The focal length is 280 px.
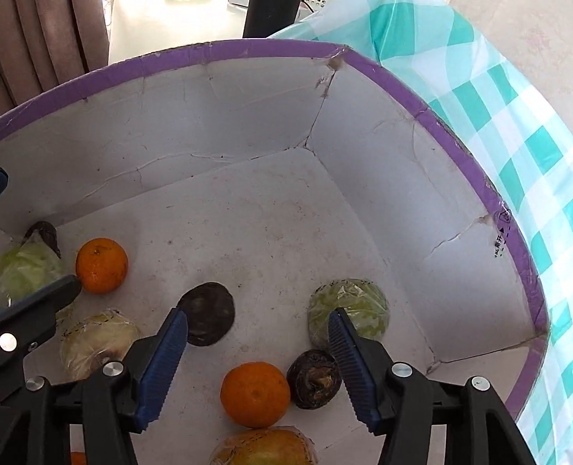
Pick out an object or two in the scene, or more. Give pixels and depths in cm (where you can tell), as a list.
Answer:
- dark fruit (313, 378): 15.8 cm
- wrapped green fruit (349, 313)
- wrapped yellow fruit (262, 453): 10.4 cm

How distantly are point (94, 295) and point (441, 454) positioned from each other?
0.240 meters

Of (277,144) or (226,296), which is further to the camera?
(277,144)

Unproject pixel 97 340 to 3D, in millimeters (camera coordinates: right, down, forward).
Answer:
(-110, 63, 130)

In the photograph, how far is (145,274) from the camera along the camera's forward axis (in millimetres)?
185

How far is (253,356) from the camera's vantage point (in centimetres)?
17.7

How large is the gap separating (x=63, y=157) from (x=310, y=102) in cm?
19.5

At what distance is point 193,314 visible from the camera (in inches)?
6.14

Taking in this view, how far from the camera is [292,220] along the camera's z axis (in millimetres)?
232

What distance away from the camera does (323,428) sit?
16.3cm

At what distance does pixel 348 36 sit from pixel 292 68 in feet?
0.217

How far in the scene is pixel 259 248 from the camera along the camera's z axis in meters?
0.214

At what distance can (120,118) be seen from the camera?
0.148 metres

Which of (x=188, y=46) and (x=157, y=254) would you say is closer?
(x=188, y=46)

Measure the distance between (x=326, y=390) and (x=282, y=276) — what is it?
0.089 m

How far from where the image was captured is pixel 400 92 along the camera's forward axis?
168mm

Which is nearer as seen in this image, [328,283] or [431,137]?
[431,137]

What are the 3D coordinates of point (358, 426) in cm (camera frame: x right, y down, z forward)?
(5.6, 14.0, 16.7)
